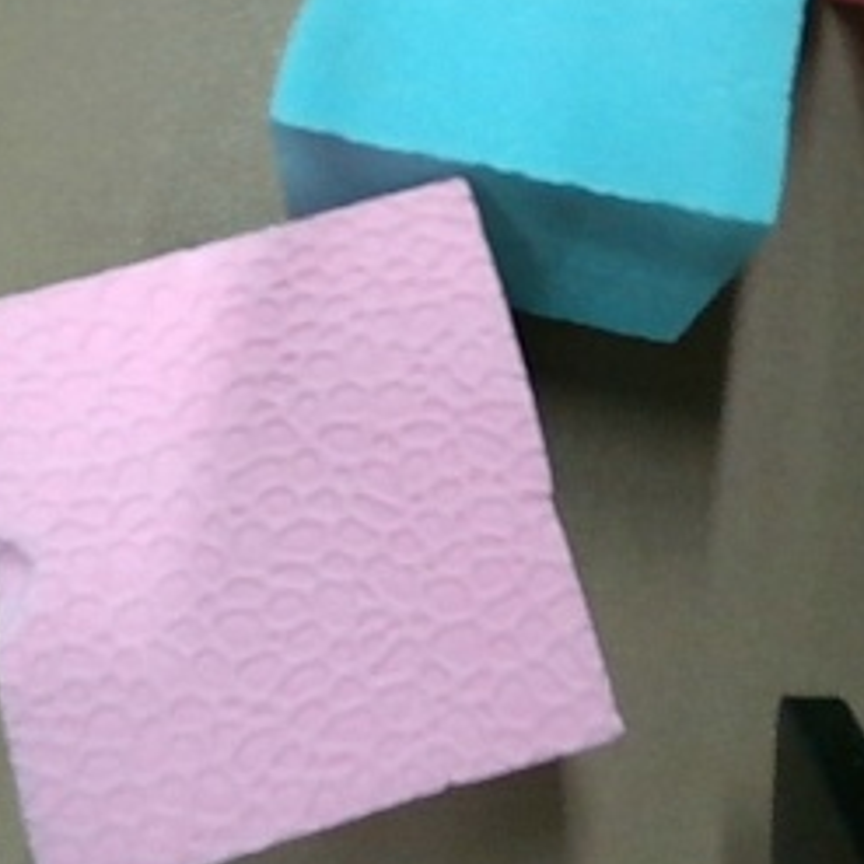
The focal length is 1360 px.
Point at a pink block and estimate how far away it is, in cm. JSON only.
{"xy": [264, 526], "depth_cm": 13.6}
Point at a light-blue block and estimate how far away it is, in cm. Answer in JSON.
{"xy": [550, 12], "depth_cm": 15.8}
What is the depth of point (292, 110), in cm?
15.3
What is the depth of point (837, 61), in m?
0.22
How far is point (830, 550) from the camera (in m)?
0.20
